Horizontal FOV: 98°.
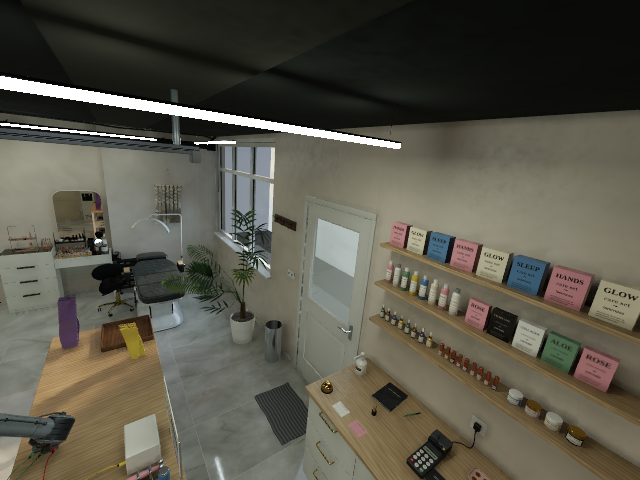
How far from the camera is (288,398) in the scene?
2958 millimetres

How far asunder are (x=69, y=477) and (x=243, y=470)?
127.8cm

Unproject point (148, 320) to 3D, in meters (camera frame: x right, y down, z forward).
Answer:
(-1.628, 0.764, 2.653)

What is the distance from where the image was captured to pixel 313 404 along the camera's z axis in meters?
1.976

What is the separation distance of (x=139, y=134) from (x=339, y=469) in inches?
207.52

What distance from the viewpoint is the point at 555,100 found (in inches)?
39.29

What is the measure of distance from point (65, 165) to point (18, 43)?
170.24 inches

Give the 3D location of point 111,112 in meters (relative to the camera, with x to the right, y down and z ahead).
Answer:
(-1.831, -1.120, 2.454)

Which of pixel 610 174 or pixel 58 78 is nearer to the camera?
pixel 610 174

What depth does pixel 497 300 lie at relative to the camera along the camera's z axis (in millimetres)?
1469

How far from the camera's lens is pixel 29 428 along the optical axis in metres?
1.042

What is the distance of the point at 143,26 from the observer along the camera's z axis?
0.636 m

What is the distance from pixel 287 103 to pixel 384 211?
99.8 centimetres

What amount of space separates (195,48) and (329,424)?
207.0cm

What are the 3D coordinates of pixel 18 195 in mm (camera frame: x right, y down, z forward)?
(-4259, -629, 3948)

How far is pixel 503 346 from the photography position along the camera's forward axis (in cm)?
132.9

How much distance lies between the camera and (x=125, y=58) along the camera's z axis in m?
0.883

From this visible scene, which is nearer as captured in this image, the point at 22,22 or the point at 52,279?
the point at 22,22

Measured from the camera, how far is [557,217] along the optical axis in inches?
48.72

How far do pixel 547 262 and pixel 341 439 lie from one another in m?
1.518

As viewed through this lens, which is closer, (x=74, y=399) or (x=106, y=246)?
(x=74, y=399)

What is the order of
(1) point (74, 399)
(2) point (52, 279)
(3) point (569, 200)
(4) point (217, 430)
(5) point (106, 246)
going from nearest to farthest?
(3) point (569, 200), (1) point (74, 399), (4) point (217, 430), (2) point (52, 279), (5) point (106, 246)

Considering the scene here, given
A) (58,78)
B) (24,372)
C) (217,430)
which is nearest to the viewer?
(58,78)
